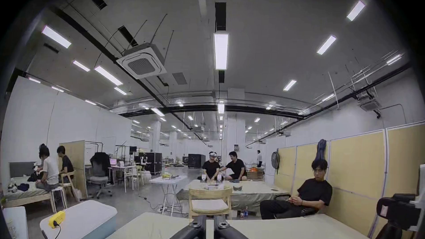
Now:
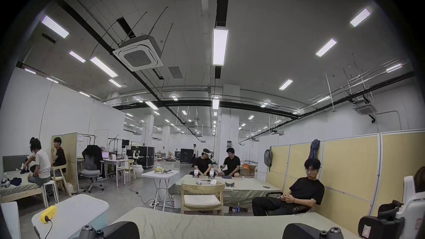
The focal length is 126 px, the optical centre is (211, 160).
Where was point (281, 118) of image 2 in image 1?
[287, 119]
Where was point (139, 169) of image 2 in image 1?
[147, 175]
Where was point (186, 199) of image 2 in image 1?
[194, 204]
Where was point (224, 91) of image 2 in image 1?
[229, 95]
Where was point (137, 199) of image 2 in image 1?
[145, 205]
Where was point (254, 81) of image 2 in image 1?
[258, 83]
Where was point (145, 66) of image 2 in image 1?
[149, 73]
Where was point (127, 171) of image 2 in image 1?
[135, 177]
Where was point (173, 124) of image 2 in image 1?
[180, 129]
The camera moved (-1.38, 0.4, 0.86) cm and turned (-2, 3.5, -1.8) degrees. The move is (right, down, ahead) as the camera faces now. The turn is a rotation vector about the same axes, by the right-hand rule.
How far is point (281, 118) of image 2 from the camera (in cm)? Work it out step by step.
Same point in image 1: (287, 119)
Lens distortion: too large to triangulate
Depth by eye: about 751.6 cm
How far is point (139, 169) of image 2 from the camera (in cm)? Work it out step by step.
Same point in image 1: (147, 175)
Lens distortion: too large to triangulate
Depth by eye: about 437.6 cm
